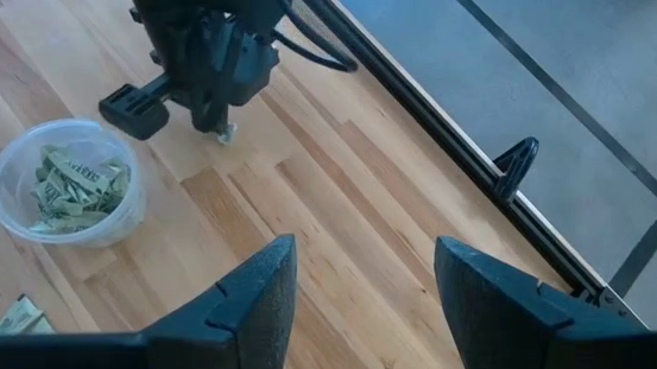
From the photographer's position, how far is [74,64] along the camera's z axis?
0.436 m

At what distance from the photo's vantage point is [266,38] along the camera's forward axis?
0.335 meters

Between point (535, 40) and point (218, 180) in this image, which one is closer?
point (218, 180)

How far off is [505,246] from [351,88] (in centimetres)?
27.1

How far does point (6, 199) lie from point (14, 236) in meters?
0.078

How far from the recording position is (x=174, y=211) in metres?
0.399

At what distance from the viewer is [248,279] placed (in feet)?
0.257

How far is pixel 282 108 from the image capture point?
0.465m

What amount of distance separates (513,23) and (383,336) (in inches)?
76.63

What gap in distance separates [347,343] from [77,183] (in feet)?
0.942

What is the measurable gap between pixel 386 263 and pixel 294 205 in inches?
4.73

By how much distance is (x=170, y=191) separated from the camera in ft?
1.332

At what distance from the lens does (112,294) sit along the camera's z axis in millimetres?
362

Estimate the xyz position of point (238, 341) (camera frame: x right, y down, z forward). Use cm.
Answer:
(-1.4, 2.4, 6.0)

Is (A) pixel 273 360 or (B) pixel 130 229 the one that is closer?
(A) pixel 273 360

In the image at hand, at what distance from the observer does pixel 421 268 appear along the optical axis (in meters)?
0.427

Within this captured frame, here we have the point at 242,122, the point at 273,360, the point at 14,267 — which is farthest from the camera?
the point at 242,122

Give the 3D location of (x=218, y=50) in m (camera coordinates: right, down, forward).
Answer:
(-0.093, -0.113, 0.325)

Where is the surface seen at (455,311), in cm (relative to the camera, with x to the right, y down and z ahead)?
(3.0, 3.0, 9.1)

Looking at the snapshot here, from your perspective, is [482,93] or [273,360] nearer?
[273,360]

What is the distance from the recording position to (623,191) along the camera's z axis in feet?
5.356

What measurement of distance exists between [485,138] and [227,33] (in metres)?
1.456

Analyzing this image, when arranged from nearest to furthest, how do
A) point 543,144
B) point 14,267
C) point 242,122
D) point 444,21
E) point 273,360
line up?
point 273,360, point 14,267, point 242,122, point 543,144, point 444,21
